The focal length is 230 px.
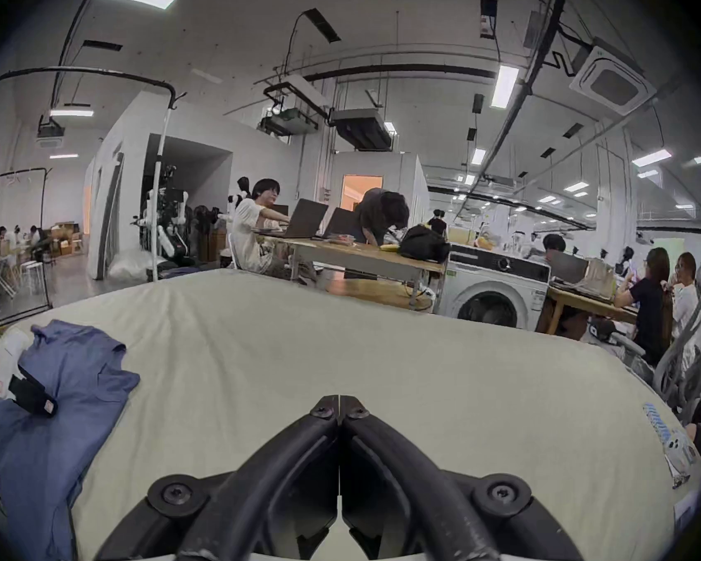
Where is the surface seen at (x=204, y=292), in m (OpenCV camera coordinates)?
(-0.503, 0.037, 0.711)

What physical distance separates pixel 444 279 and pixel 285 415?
41.71 inches

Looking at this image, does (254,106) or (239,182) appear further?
(254,106)

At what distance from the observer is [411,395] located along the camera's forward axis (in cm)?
36.2

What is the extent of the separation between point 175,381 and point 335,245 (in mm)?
988

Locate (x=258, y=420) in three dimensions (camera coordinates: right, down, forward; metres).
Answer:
(-0.123, 0.188, 0.263)

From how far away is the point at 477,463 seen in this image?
218mm

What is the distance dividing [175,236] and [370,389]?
2991mm

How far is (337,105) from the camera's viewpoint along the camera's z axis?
4.964 meters

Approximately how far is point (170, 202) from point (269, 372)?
292.2cm

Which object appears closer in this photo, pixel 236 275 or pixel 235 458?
pixel 235 458

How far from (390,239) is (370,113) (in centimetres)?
433.2

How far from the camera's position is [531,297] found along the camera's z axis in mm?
991

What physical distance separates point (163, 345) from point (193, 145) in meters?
4.910

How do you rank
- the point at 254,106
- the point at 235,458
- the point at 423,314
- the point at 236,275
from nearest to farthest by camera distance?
the point at 235,458 → the point at 423,314 → the point at 236,275 → the point at 254,106

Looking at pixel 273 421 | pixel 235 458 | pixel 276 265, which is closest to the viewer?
pixel 235 458

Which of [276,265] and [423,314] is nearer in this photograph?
[423,314]

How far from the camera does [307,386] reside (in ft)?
1.166

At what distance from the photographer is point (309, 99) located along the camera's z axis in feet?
12.200

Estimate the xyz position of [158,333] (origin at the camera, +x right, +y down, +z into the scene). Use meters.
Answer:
(-0.431, 0.114, 0.403)

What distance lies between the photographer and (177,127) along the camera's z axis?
288.8cm

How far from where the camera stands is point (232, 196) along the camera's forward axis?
127.53 inches

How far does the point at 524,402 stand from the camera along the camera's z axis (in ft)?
1.114
